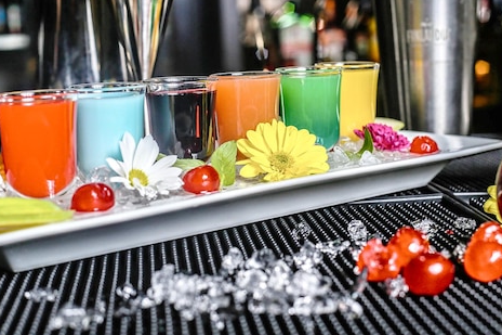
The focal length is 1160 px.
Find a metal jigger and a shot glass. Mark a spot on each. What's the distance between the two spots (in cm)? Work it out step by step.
Metal jigger: pixel (141, 13), depth ≈ 86.0 cm
Shot glass: pixel (38, 140), depth ≈ 71.1 cm
Offset across the image ≈ 10.1 cm
Depth offset = 86.0 - 71.1 = 14.9 cm
Total distance = √(offset across the image² + depth offset²) = √(10.1² + 14.9²) = 18.0 cm
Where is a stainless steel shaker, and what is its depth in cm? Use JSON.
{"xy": [76, 23], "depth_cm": 93.7}
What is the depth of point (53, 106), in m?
0.714
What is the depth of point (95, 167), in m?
0.742
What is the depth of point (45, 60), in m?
0.944
